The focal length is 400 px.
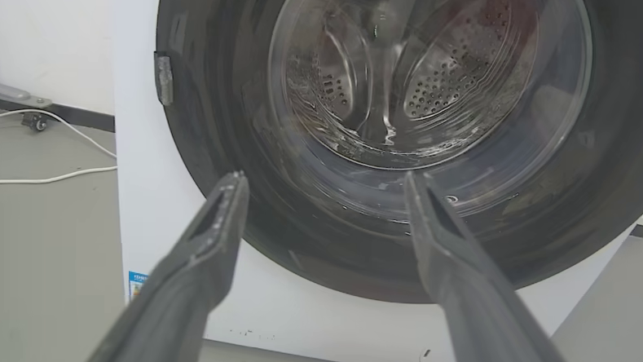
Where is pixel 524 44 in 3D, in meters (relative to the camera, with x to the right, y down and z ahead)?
(0.199, -0.134, 0.377)

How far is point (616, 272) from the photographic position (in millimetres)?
1017

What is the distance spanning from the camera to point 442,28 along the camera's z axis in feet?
1.269

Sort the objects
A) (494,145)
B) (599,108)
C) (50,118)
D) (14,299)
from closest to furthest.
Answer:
(599,108) < (494,145) < (14,299) < (50,118)

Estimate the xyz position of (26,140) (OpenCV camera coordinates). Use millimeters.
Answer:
(-769, -105, 1045)

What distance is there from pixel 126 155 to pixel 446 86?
0.364 m

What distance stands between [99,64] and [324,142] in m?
0.858

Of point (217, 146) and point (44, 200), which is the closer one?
point (217, 146)

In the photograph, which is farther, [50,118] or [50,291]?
[50,118]

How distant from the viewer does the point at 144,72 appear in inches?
15.60

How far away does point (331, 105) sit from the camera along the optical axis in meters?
0.444

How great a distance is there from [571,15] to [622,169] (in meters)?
0.156

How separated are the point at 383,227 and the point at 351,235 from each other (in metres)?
0.037

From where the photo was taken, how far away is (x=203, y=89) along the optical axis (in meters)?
0.377

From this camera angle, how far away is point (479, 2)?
360mm

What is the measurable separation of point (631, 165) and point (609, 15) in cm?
14.4

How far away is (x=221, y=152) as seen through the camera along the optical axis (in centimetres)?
41.3

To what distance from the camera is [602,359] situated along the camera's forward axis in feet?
2.563

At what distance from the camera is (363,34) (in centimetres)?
39.8

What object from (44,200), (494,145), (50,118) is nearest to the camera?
(494,145)

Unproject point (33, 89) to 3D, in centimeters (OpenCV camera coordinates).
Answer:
(-79.0, -25.1, 109.0)

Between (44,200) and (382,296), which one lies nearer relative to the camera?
(382,296)

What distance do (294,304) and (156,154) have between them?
28.1 centimetres
